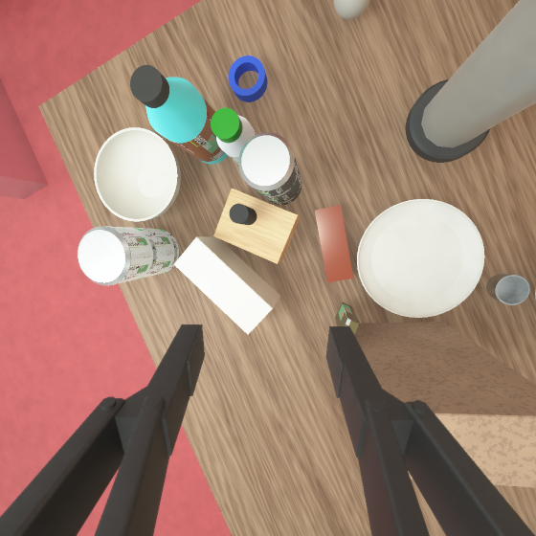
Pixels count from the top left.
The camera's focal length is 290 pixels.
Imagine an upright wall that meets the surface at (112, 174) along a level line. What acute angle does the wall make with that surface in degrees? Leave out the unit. 38
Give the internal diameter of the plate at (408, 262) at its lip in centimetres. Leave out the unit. 14.6
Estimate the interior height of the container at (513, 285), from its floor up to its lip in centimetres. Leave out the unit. 1.7
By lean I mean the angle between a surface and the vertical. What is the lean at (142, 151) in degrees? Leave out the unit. 52
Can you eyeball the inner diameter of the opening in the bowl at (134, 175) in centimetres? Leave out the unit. 11.4
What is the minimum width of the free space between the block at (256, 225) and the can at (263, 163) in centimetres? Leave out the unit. 0.4
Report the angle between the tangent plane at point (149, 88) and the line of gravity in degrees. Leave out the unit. 90
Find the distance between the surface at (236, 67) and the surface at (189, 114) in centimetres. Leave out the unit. 14.2
